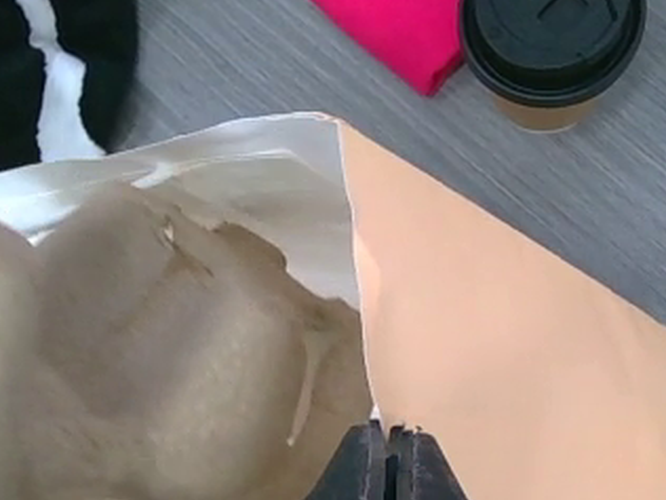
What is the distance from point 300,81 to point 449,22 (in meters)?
0.099

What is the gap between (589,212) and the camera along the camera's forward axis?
0.467 m

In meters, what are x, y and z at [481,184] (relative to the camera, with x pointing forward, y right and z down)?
(0.485, 0.087, -0.038)

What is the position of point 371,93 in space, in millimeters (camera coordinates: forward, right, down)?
(508, 25, -92)

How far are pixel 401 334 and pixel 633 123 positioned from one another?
361 millimetres

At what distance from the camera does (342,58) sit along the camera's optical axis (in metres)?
0.516

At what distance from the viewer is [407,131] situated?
499 millimetres

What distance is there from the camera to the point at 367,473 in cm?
11.3

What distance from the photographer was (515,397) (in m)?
0.187

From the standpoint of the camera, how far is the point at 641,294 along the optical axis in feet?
1.488

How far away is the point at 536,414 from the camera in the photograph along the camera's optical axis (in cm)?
19.1

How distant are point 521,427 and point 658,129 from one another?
33.4 cm

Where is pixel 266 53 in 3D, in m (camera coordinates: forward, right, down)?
(0.527, -0.039, -0.118)

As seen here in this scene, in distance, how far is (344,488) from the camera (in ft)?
0.350

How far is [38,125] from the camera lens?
51.3 centimetres

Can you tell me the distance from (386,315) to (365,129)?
358 mm
